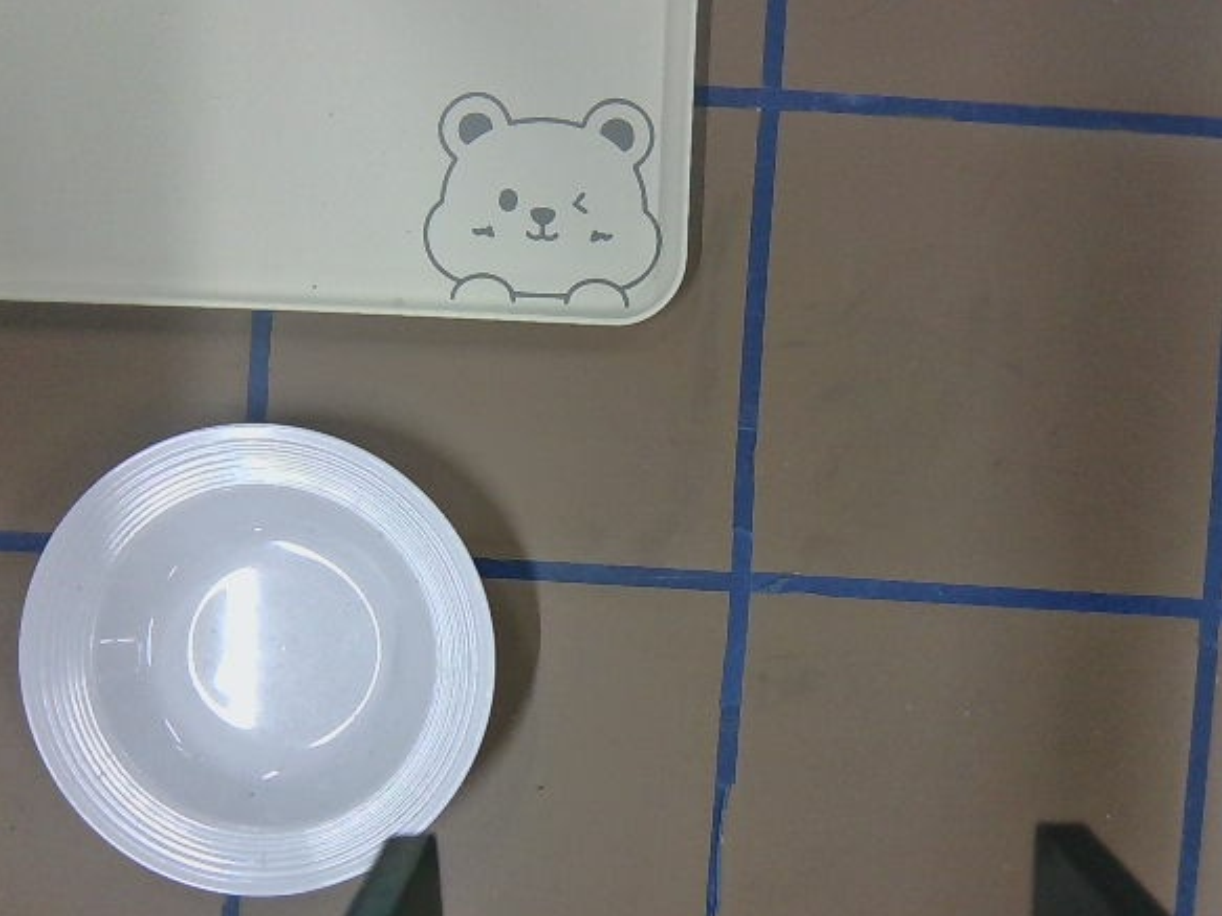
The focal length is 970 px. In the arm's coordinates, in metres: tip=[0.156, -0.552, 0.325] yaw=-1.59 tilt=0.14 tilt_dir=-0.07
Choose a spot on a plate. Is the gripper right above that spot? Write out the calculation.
Plate: at (260, 646)
Spot straight below the gripper: (681, 634)
Offset right in the image ~ -0.207 m
Offset up in the image ~ -0.001 m
Image right, in the arm's axes = (cos(yaw), sin(yaw)) = (cos(-1.59), sin(-1.59)) = (-0.019, -1.000)
Image up, in the arm's axes = (-sin(yaw), cos(yaw)) = (1.000, -0.019)
Move = offset right * image right + offset up * image up = -0.207 * (-0.019, -1.000) + (-0.001) * (1.000, -0.019) = (0.003, 0.207) m
Target = tip + move = (0.156, -0.552) + (0.003, 0.207) = (0.159, -0.345) m
Distance to move = sqrt(0.003**2 + 0.207**2) = 0.207 m
Lined up (within 0.02 m)? 0.207 >= 0.02, so no
